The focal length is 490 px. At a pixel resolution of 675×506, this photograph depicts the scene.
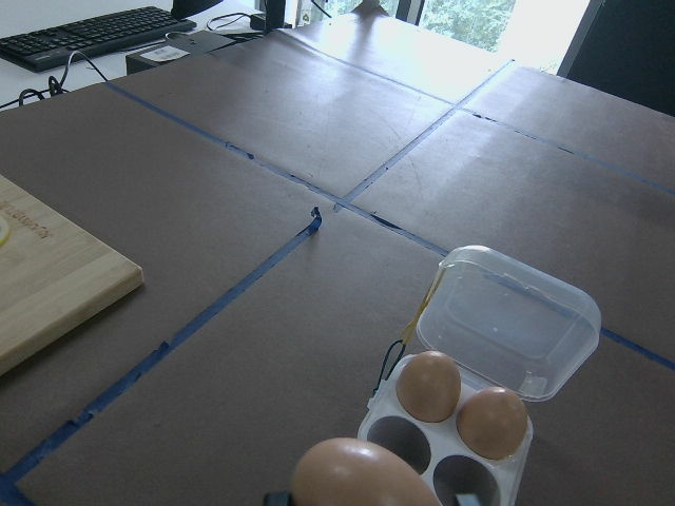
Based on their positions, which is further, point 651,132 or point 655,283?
point 651,132

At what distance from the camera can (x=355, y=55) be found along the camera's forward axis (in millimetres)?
977

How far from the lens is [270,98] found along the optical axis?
0.755 metres

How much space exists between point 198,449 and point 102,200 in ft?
0.961

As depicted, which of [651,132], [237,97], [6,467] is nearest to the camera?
[6,467]

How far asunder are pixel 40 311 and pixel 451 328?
0.299 metres

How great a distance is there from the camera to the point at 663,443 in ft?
1.271

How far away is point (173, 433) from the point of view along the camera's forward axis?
324 millimetres

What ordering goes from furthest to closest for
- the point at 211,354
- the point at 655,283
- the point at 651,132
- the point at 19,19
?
the point at 19,19 > the point at 651,132 > the point at 655,283 > the point at 211,354

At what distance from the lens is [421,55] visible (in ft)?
3.453

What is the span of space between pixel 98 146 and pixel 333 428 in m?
0.433

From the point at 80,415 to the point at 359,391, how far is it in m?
0.193

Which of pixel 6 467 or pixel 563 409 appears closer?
pixel 6 467

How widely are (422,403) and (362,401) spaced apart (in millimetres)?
61

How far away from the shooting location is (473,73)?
1.027 m

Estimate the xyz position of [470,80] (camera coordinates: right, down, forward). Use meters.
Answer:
(0.266, -0.351, 0.983)

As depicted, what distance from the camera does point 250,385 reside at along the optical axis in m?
0.362

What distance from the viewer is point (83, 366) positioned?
0.350 meters

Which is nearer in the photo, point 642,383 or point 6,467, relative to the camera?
point 6,467

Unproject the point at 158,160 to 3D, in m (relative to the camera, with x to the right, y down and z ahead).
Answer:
(-0.208, -0.110, 0.568)

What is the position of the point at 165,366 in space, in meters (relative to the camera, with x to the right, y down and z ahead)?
(-0.128, 0.082, 0.362)

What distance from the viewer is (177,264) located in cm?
44.6

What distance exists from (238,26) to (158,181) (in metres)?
0.836
